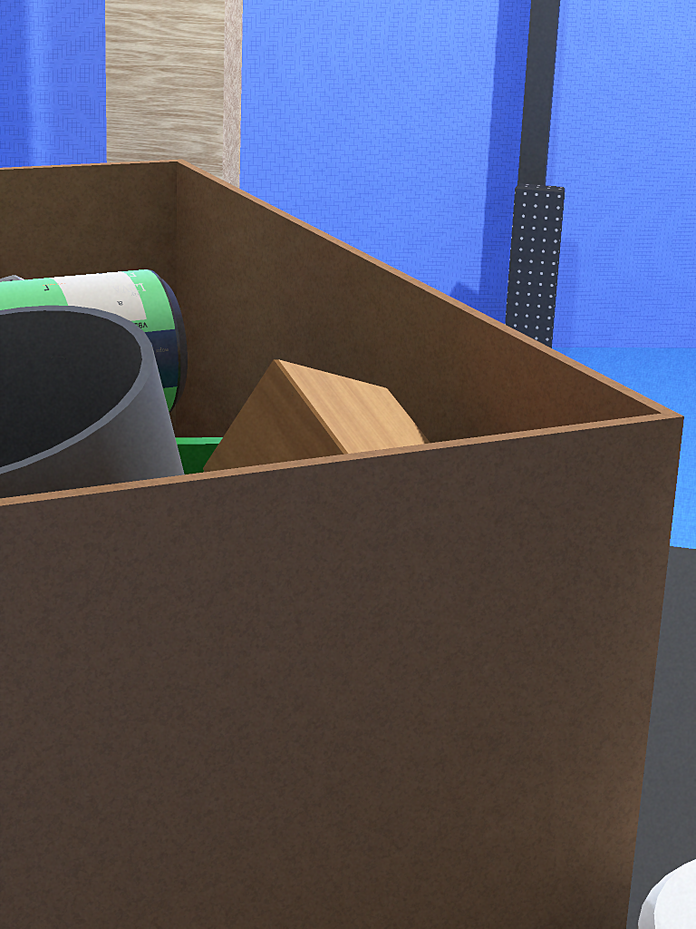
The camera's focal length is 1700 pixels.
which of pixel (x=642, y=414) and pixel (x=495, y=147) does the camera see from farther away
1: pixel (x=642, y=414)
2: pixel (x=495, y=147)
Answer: 2
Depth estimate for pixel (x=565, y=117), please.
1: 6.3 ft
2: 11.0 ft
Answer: 2
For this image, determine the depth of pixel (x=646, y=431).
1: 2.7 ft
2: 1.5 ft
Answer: 2
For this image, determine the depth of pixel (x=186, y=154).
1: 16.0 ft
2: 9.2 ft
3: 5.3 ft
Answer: 2
